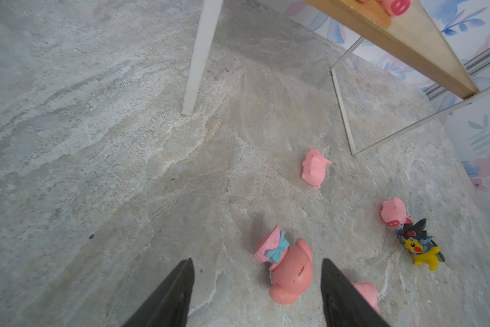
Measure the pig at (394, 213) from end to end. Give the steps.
True size ≈ 3.7 cm
Edges: (382, 219), (405, 208)
Size in the image = √((405 − 382)² + (219 − 208)²) = 25 px
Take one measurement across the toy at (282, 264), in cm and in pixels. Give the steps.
True size ≈ 5.6 cm
Edges: (260, 243), (307, 287)
Size in the image = √((307 − 260)² + (287 − 243)²) = 64 px
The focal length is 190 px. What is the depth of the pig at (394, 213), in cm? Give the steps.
Depth = focal length × true size / size in the image = 190 × 3.7 / 25 = 28.1 cm
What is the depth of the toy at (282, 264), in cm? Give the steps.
Depth = focal length × true size / size in the image = 190 × 5.6 / 64 = 16.6 cm
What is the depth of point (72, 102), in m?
0.18
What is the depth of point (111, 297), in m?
0.14
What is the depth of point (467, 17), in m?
0.49
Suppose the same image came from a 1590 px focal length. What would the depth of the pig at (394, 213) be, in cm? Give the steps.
Depth = focal length × true size / size in the image = 1590 × 3.7 / 25 = 235.3 cm
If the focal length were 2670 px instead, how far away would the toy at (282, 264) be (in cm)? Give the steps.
Depth = focal length × true size / size in the image = 2670 × 5.6 / 64 = 233.6 cm
